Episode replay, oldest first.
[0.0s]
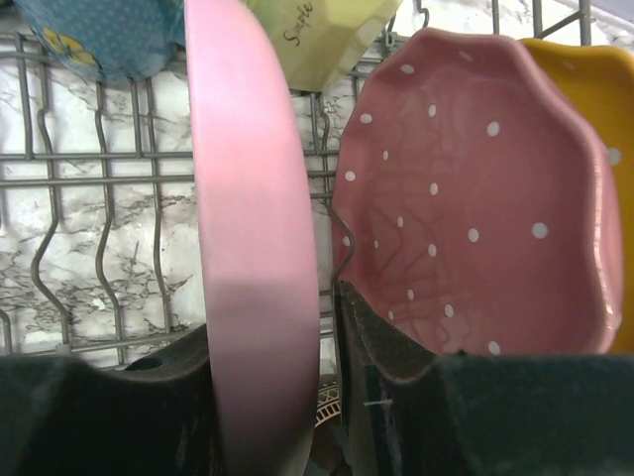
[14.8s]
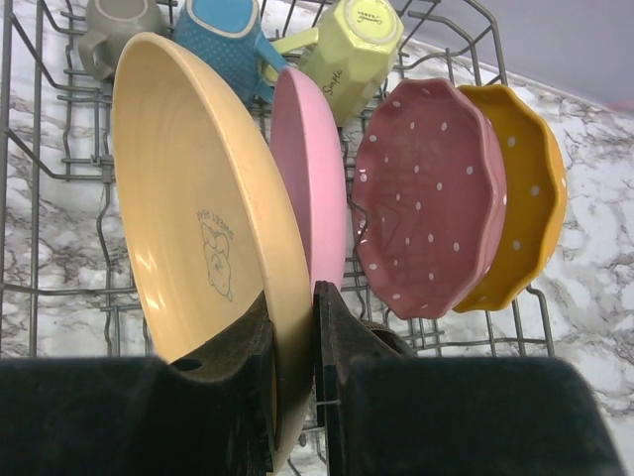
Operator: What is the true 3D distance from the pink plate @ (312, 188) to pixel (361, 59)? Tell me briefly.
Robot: It comes to 17.9 cm.
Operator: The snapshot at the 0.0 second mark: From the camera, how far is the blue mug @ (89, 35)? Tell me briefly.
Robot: About 18.2 cm.
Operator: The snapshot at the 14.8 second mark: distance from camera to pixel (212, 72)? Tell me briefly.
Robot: Depth: 12.0 cm.
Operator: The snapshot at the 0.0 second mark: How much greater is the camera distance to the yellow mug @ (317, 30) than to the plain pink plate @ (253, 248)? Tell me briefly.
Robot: 12.3 cm.
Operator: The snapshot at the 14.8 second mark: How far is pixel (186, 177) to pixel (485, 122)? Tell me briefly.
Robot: Around 18.4 cm.
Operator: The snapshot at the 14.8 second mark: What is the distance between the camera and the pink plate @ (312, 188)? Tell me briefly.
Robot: That's 19.8 cm.
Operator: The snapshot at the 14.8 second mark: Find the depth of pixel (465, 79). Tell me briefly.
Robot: 50.1 cm or so.
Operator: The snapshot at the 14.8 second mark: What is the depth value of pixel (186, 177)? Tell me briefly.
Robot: 20.5 cm, roughly.
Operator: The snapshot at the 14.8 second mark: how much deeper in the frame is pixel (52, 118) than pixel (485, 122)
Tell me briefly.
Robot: The gap is 10.2 cm.
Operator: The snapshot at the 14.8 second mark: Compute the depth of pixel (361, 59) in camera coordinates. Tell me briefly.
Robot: Approximately 32.2 cm.
